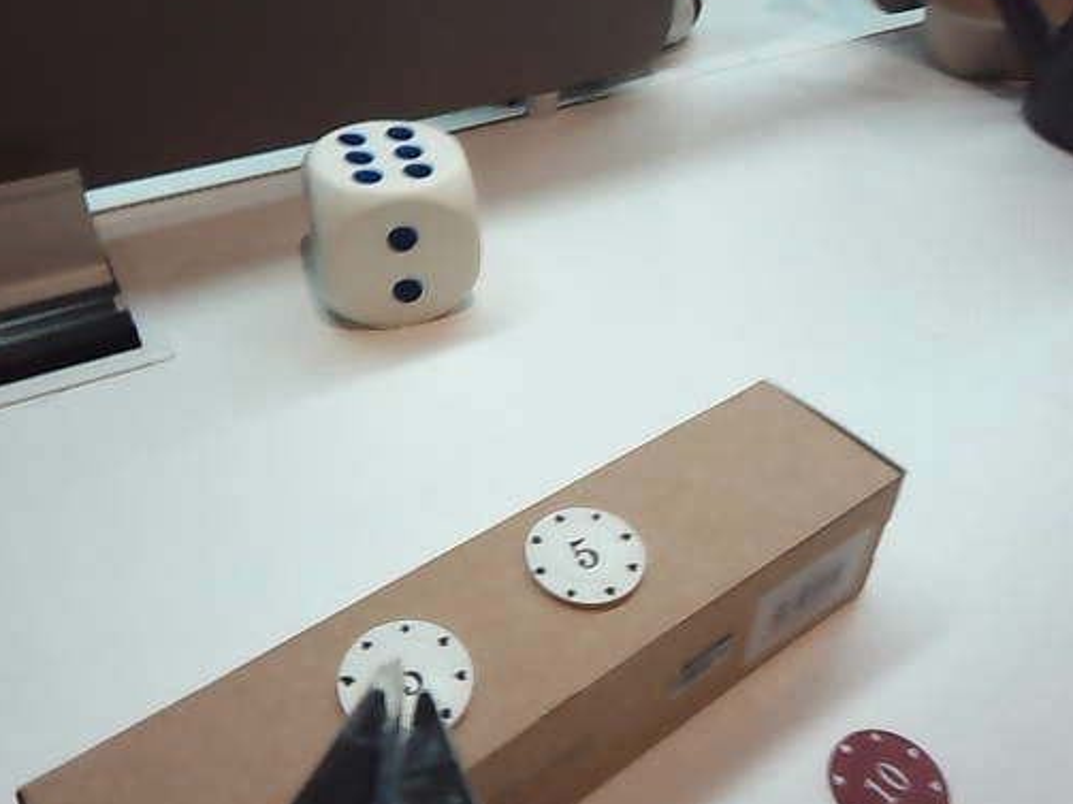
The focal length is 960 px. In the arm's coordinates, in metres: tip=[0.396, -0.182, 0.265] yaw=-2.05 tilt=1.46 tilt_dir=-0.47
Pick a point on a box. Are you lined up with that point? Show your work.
Box: pixel (758, 506)
Spot straight below the gripper: below the image
Error right in the image ≈ 0.093 m
Error up in the image ≈ 0.185 m
Image right, in the arm's axes = (cos(yaw), sin(yaw)) = (cos(-2.05), sin(-2.05)) = (-0.461, -0.887)
Image up, in the arm's axes = (-sin(yaw), cos(yaw)) = (0.887, -0.461)
Move = error right × image right + error up × image up = 0.093 × (-0.461, -0.887) + 0.185 × (0.887, -0.461) = (0.121, -0.168) m
New position = tip + move = (0.396, -0.182) + (0.121, -0.168) = (0.517, -0.350) m
Distance to move = √(0.121² + (-0.168)²) = 0.207 m
Lined up (within 0.02 m)? 0.207 ≥ 0.02, so no
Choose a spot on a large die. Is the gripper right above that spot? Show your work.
Large die: pixel (389, 182)
Spot straight below the gripper: below the image
Error right in the image ≈ -0.050 m
Error up in the image ≈ 0.373 m
Image right, in the arm's axes = (cos(yaw), sin(yaw)) = (cos(-2.05), sin(-2.05)) = (-0.461, -0.887)
Image up, in the arm's axes = (-sin(yaw), cos(yaw)) = (0.887, -0.461)
Move = error right × image right + error up × image up = -0.050 × (-0.461, -0.887) + 0.373 × (0.887, -0.461) = (0.354, -0.128) m
New position = tip + move = (0.396, -0.182) + (0.354, -0.128) = (0.750, -0.310) m
Distance to move = √(0.354² + (-0.128)²) = 0.376 m
Lined up (within 0.02 m)? 0.376 ≥ 0.02, so no
